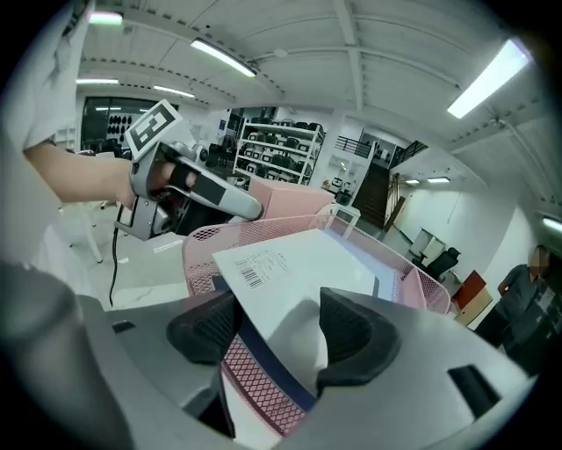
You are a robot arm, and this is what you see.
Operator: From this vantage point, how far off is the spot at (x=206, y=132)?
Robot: 461.5 cm
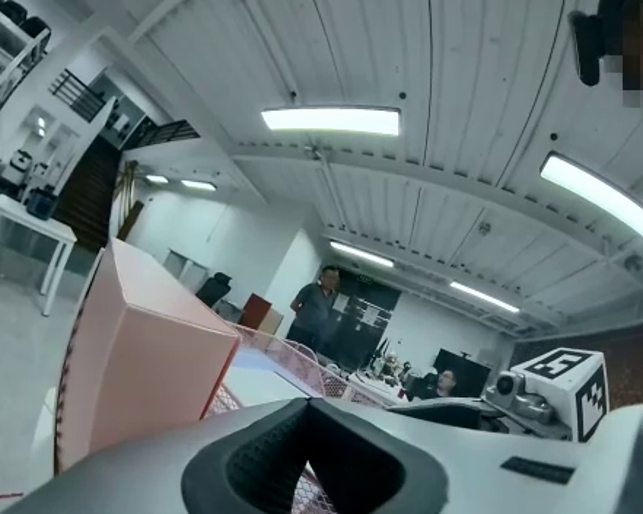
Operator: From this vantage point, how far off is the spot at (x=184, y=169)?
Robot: 421.9 cm
